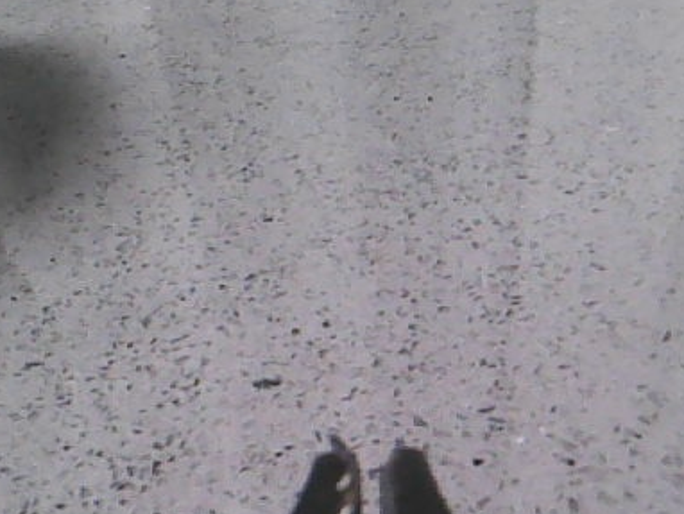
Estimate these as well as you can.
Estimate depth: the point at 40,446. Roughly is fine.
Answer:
About 180 millimeters
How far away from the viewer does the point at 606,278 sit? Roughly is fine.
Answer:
About 212 millimeters
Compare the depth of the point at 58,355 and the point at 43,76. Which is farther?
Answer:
The point at 43,76
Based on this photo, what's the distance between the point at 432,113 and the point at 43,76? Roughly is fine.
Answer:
About 149 millimeters
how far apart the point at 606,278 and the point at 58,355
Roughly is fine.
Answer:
About 131 millimeters
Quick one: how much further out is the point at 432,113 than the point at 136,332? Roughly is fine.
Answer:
About 80 millimeters
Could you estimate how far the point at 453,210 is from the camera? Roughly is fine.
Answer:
About 241 millimeters
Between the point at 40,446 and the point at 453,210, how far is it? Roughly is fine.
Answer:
About 122 millimeters
